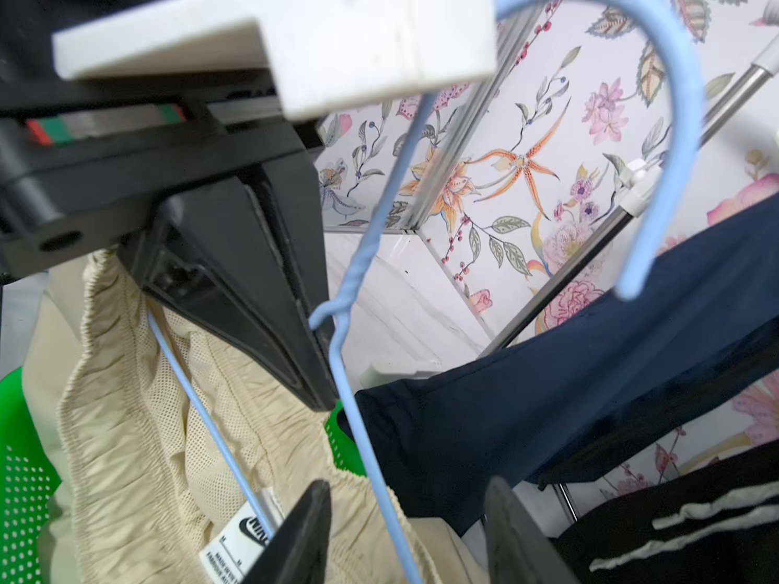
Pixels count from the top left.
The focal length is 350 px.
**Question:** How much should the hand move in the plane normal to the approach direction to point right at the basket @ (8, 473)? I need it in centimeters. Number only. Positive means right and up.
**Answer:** [-28.3, -12.5]

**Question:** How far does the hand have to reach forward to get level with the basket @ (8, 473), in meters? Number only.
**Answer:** 0.106

